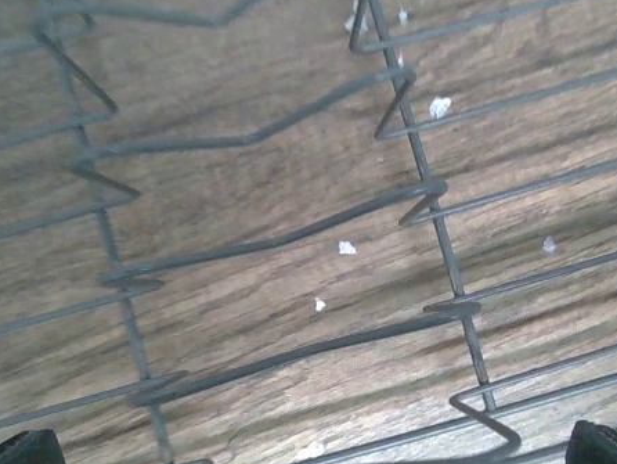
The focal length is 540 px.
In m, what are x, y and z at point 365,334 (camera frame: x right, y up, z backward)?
(0.021, -0.038, -0.197)

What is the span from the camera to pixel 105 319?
196 mm

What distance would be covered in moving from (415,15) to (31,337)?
18.5 centimetres

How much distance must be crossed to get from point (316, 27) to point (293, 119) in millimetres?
36

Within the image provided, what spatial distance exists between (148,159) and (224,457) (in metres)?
0.112

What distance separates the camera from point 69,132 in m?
0.201

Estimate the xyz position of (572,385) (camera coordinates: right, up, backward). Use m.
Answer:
(0.098, -0.057, -0.197)

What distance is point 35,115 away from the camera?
0.661ft

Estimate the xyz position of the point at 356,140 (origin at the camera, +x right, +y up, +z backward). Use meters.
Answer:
(0.018, 0.034, -0.203)

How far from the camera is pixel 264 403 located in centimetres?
19.4

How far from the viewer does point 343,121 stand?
0.668 feet

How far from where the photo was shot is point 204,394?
194 millimetres

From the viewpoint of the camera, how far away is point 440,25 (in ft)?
0.681

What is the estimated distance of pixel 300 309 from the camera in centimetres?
19.7

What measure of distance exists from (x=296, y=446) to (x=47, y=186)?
132 mm

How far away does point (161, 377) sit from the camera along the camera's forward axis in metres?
0.194

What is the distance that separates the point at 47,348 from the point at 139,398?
0.038m

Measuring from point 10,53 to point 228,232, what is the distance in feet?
0.344
